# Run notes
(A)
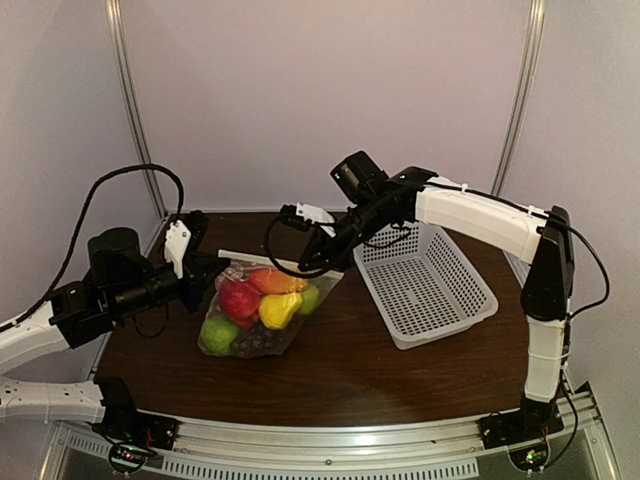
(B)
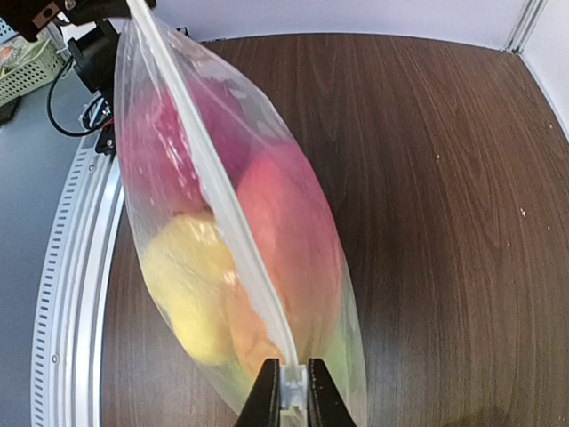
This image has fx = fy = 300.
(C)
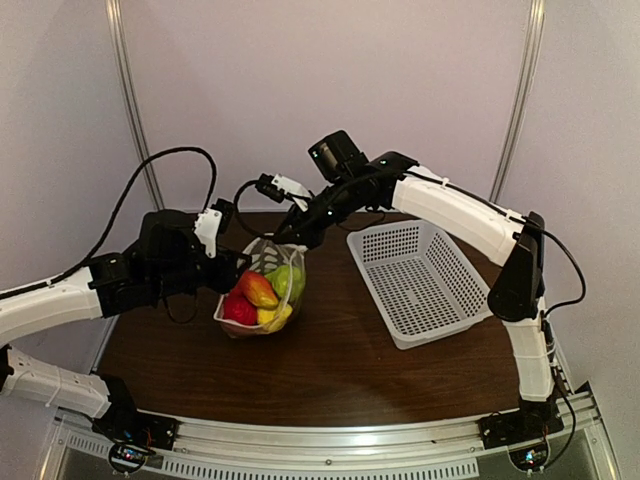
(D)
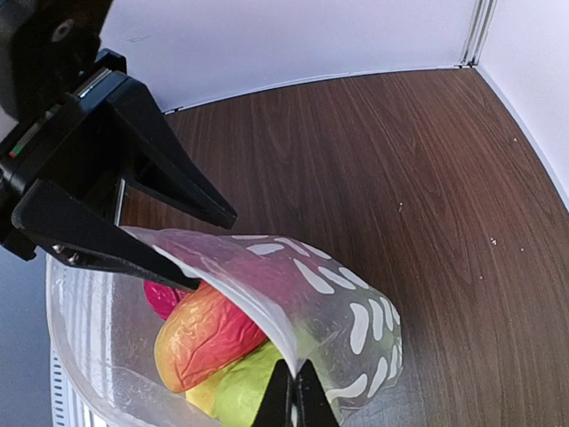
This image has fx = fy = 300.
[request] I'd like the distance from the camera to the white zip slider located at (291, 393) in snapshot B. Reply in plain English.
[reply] The distance between the lens and the white zip slider located at (291, 393) in snapshot B is 0.078 meters.
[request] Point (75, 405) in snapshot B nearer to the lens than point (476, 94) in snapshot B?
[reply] Yes
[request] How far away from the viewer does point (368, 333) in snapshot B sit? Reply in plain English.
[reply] The camera is separated from point (368, 333) in snapshot B by 0.277 meters.
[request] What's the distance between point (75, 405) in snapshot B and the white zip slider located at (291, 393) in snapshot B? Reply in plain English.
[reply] Measured point to point, point (75, 405) in snapshot B and the white zip slider located at (291, 393) in snapshot B are 0.362 meters apart.
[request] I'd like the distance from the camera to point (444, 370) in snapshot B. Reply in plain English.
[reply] The z-distance from the camera to point (444, 370) in snapshot B is 0.252 meters.
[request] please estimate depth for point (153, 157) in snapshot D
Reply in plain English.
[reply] The camera's distance to point (153, 157) in snapshot D comes out to 0.120 meters.
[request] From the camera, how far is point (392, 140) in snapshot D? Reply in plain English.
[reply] In camera coordinates, point (392, 140) in snapshot D has a depth of 0.431 meters.
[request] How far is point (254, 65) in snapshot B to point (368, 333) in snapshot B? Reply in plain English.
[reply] From point (254, 65) in snapshot B to point (368, 333) in snapshot B it is 0.417 meters.
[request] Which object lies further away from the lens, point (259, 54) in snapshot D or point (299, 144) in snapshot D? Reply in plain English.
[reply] Of point (259, 54) in snapshot D and point (299, 144) in snapshot D, the one sitting further away is point (259, 54) in snapshot D.
